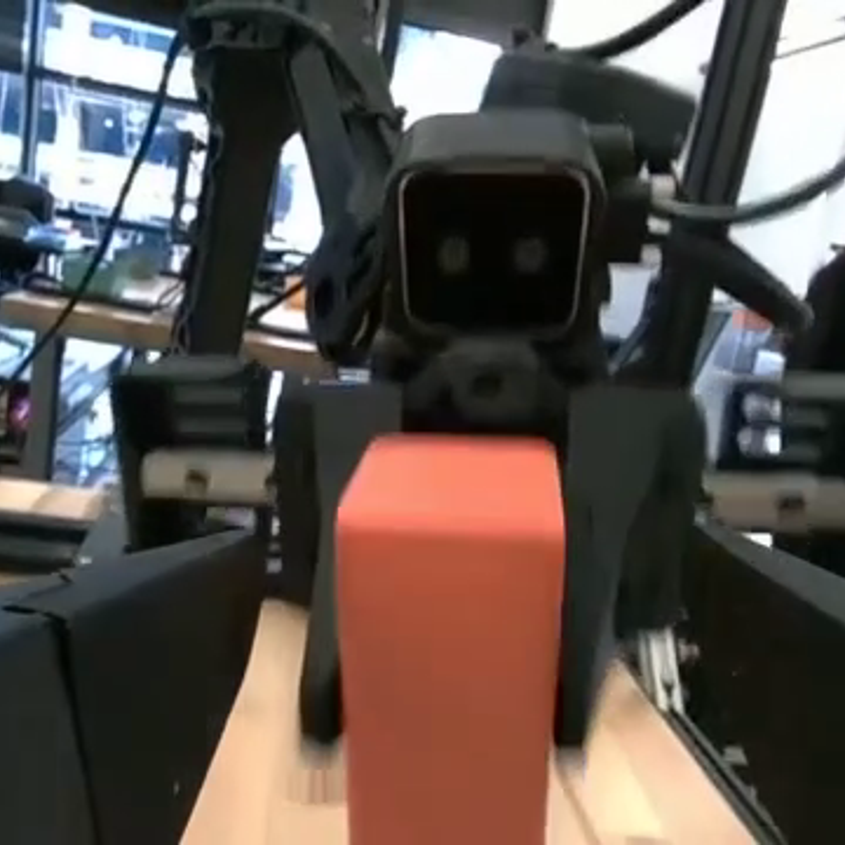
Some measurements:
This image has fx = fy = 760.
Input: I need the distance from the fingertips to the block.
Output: 1 cm.
